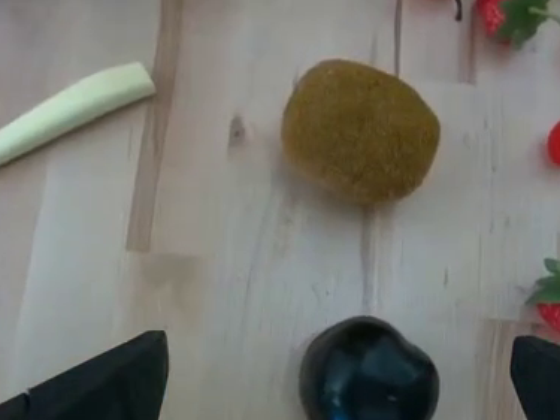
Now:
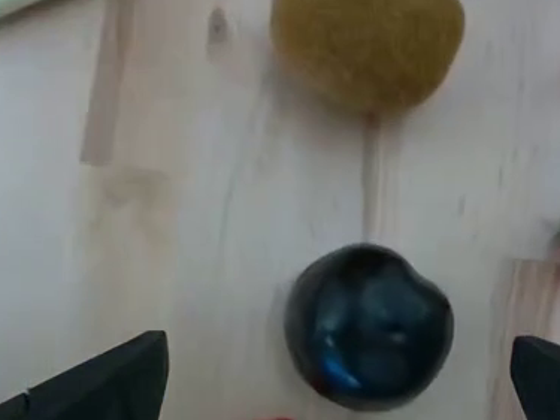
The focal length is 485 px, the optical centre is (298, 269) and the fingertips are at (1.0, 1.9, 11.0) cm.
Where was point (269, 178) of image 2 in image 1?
[283, 259]
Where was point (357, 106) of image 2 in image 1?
[355, 200]
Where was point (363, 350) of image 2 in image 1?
[365, 408]
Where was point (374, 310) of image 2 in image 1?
[372, 375]
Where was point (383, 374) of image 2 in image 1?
out of view
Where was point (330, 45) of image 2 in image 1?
[331, 158]
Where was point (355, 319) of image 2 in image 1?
[357, 382]
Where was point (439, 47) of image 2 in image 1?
[419, 157]
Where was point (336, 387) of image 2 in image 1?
out of view
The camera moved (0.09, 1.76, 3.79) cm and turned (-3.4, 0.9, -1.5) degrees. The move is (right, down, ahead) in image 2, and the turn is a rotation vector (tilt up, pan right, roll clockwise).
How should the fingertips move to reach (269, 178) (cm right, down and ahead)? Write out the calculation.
Same point in image 1: (283, 259)
Lens distortion: small
Without the rotation = (283, 259) rotated by (3.4, -0.9, 1.5) degrees = (276, 230)
Parallax in y = 230 - 178 = 52 px
Pixels from centre = 230 - 269 = -39 px
Depth = (focal length * move down - pixels from centre * move ahead) / parallax = (485 * 1.76 - (-39) * 3.79) / 52 = (853.6 - (-147.81)) / 52 = 1001.41 / 52 = 19.3 cm
Right of the camera = (x - centre x) * depth / focal length = (269 - 298) * 19.3 / 485 = -1.2 cm
Down from the camera = (y - centre y) * depth / focal length = (178 - 269) * 19.3 / 485 = -3.6 cm
Offset = (right, down, depth) - fingertips = (-1.2, -3.6, 19.3) - (1.0, 1.9, 11.0) = (-2.2, -5.5, 8.3) cm
Is that point where the fingertips would close? no
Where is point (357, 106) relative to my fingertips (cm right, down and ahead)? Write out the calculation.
Same point in image 1: (355, 200)
Lens distortion: small
Without the rotation = (355, 200) rotated by (3.4, -0.9, 1.5) degrees = (350, 172)
Parallax in y = 172 - 106 = 66 px
Pixels from centre = 172 - 269 = -97 px
Depth = (focal length * move down - pixels from centre * move ahead) / parallax = (485 * 1.76 - (-97) * 3.79) / 66 = (853.6 - (-367.63)) / 66 = 1221.23 / 66 = 18.5 cm
Right of the camera = (x - centre x) * depth / focal length = (357 - 298) * 18.5 / 485 = 2.3 cm
Down from the camera = (y - centre y) * depth / focal length = (106 - 269) * 18.5 / 485 = -6.2 cm
Offset = (right, down, depth) - fingertips = (2.3, -6.2, 18.5) - (1.0, 1.9, 11.0) = (1.3, -8.1, 7.5) cm
Is that point where the fingertips would close? no
